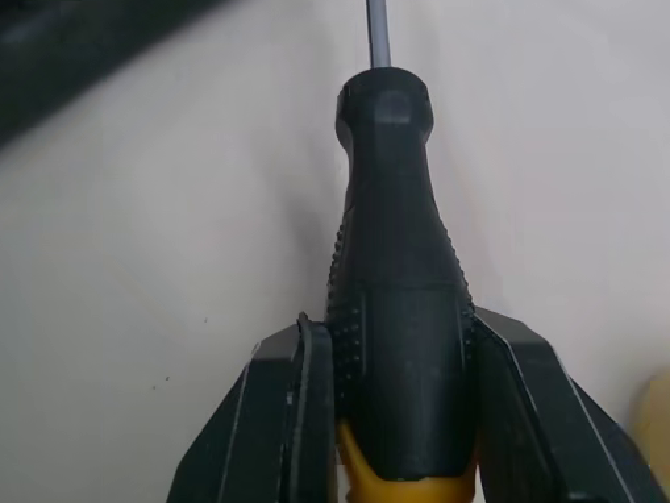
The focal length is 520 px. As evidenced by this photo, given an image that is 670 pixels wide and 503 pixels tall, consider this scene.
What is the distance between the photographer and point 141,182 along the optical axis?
13.0 cm

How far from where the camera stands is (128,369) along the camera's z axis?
105mm

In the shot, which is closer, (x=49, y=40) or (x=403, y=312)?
(x=403, y=312)

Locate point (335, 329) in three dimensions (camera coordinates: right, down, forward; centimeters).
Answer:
(0.0, 1.2, 8.2)

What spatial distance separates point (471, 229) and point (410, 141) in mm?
45

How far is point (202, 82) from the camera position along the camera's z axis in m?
0.149

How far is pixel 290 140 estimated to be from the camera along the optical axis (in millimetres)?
142

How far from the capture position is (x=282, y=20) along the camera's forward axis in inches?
6.56

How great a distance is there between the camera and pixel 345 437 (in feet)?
0.249

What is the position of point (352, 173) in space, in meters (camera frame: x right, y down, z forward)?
(0.003, -0.015, 0.101)

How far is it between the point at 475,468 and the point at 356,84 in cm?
7.6

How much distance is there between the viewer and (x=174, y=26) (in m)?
0.156

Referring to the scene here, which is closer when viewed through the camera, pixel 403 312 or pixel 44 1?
pixel 403 312

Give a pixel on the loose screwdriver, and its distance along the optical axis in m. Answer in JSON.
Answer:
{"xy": [396, 221], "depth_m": 0.087}

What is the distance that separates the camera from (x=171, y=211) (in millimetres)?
127

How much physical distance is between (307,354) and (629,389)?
0.086 meters

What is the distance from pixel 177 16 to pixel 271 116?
4.4 cm
